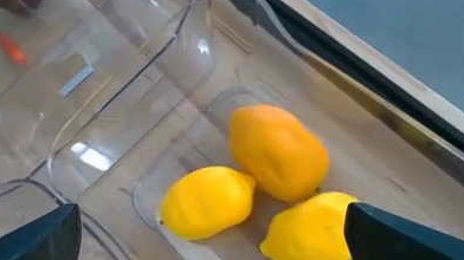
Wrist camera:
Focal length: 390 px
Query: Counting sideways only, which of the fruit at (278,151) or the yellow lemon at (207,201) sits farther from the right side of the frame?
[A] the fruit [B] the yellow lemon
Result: B
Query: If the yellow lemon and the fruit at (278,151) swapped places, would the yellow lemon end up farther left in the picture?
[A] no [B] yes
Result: A
